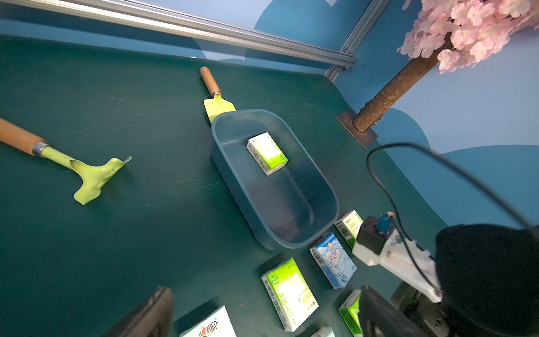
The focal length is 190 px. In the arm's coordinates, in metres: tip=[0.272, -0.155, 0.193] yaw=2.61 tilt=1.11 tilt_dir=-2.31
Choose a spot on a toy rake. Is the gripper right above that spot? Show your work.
Toy rake: pixel (87, 175)
Where the gripper would land: (208, 306)
Offset right in the picture ≈ -0.173 m
Offset up in the picture ≈ 0.127 m
Picture right, in the arm's axes = (cos(yaw), sin(yaw)) = (cos(2.61), sin(2.61)) = (-0.862, 0.507)
Picture up, in the arm's axes = (-sin(yaw), cos(yaw)) = (-0.507, -0.862)
Move = offset right * picture right + offset up * picture up = -0.173 * (-0.862, 0.507) + 0.127 * (-0.507, -0.862) = (0.085, -0.197) m
Goal = tip + move = (0.272, -0.155) + (0.085, -0.197) = (0.357, -0.352) m
Length of the move = sqrt(0.085^2 + (-0.197)^2) = 0.215 m
Lined up (within 0.02 m)? 0.215 >= 0.02, so no
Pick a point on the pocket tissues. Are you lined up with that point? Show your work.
Pocket tissues: pixel (267, 153)
Where the gripper would land: (208, 306)
Offset right in the picture ≈ 0.064 m
Offset up in the picture ≈ 0.228 m
Picture right, in the arm's axes = (cos(yaw), sin(yaw)) = (cos(2.61), sin(2.61)) = (-0.862, 0.507)
Picture up, in the arm's axes = (-sin(yaw), cos(yaw)) = (-0.507, -0.862)
Move = offset right * picture right + offset up * picture up = 0.064 * (-0.862, 0.507) + 0.228 * (-0.507, -0.862) = (-0.171, -0.164) m
Goal = tip + move = (0.272, -0.155) + (-0.171, -0.164) = (0.101, -0.319) m
Length of the move = sqrt((-0.171)^2 + (-0.164)^2) = 0.237 m
Lined up (within 0.02 m)? 0.237 >= 0.02, so no
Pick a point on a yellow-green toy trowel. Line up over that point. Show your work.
Yellow-green toy trowel: pixel (217, 100)
Where the gripper would land: (208, 306)
Offset right in the picture ≈ -0.043 m, after correcting for the viewing angle (in raw pixels, the point is right of the landing spot)
Offset up in the picture ≈ 0.337 m
Picture right, in the arm's axes = (cos(yaw), sin(yaw)) = (cos(2.61), sin(2.61)) = (-0.862, 0.507)
Picture up, in the arm's axes = (-sin(yaw), cos(yaw)) = (-0.507, -0.862)
Move = offset right * picture right + offset up * picture up = -0.043 * (-0.862, 0.507) + 0.337 * (-0.507, -0.862) = (-0.134, -0.312) m
Goal = tip + move = (0.272, -0.155) + (-0.134, -0.312) = (0.138, -0.467) m
Length of the move = sqrt((-0.134)^2 + (-0.312)^2) = 0.340 m
Lined up already (within 0.02 m)? 0.340 >= 0.02, so no
